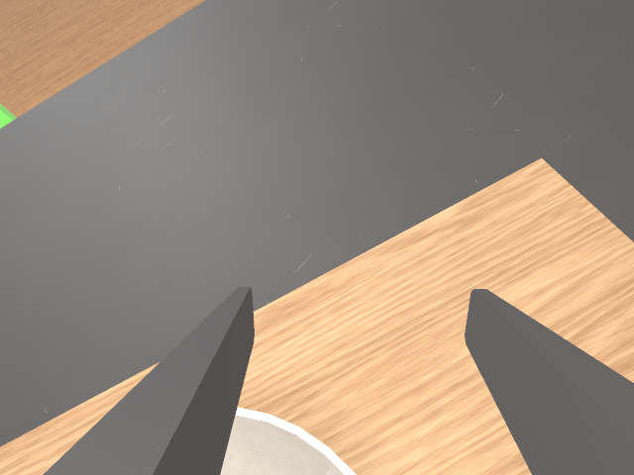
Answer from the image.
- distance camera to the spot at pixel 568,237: 217 mm
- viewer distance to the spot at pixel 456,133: 264 mm
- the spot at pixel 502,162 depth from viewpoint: 247 mm
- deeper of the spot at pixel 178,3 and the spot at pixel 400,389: the spot at pixel 178,3
